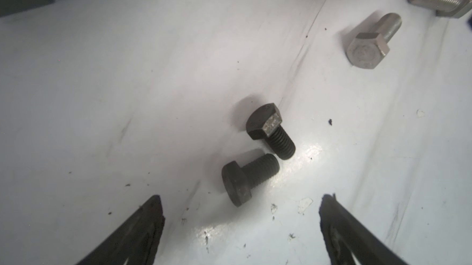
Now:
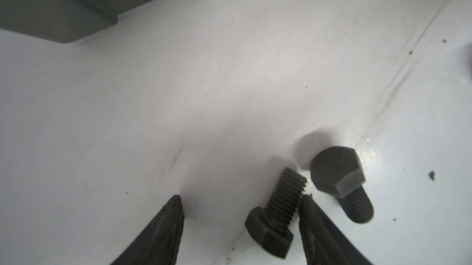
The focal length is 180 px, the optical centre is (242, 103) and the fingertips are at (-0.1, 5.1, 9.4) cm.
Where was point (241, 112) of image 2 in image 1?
[185, 84]
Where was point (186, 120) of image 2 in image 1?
[133, 94]
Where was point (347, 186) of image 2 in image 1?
[270, 127]
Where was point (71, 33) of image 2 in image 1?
[1, 7]
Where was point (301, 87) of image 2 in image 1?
[234, 62]
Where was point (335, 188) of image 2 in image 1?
[262, 130]
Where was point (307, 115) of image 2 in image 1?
[241, 83]
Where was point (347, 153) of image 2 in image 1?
[268, 105]
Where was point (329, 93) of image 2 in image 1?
[255, 66]
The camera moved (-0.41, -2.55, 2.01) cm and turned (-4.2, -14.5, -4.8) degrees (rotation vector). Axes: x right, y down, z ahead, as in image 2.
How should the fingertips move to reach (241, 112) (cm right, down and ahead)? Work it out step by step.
In image 1: (185, 84)
Lens distortion: small
Corrected for the turn = (185, 84) rotated by (4.2, 14.5, 4.8) degrees = (234, 69)
Shift in y = 69 - 112 = -43 px
Pixels from centre = 69 - 103 = -34 px
Depth = (focal length × move down - pixels from centre × move ahead) / shift = (180 × (-2.55) - (-34) × 2.01) / (-43) = (-459 - (-68.34)) / (-43) = -390.66 / (-43) = 9.1 cm
Right of the camera = (x - centre x) × depth / focal length = (241 - 242) × 9.1 / 180 = -0.1 cm
Down from the camera = (y - centre y) × depth / focal length = (112 - 103) × 9.1 / 180 = 0.5 cm
Offset = (right, down, depth) - fingertips = (-0.1, 0.5, 9.1) - (-0.1, 5.1, 9.4) = (0.0, -4.6, -0.3) cm
Between the fingers? no
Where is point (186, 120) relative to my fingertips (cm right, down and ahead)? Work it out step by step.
In image 1: (133, 94)
Lens distortion: small
Corrected for the turn = (133, 94) rotated by (4.2, 14.5, 4.8) degrees = (189, 76)
Shift in y = 76 - 120 = -44 px
Pixels from centre = 76 - 103 = -27 px
Depth = (focal length × move down - pixels from centre × move ahead) / shift = (180 × (-2.55) - (-27) × 2.01) / (-44) = (-459 - (-54.27)) / (-44) = -404.73 / (-44) = 9.2 cm
Right of the camera = (x - centre x) × depth / focal length = (186 - 242) × 9.2 / 180 = -2.9 cm
Down from the camera = (y - centre y) × depth / focal length = (120 - 103) × 9.2 / 180 = 0.9 cm
Offset = (right, down, depth) - fingertips = (-2.9, 0.9, 9.2) - (-0.1, 5.1, 9.4) = (-2.8, -4.2, -0.2) cm
Between the fingers? no
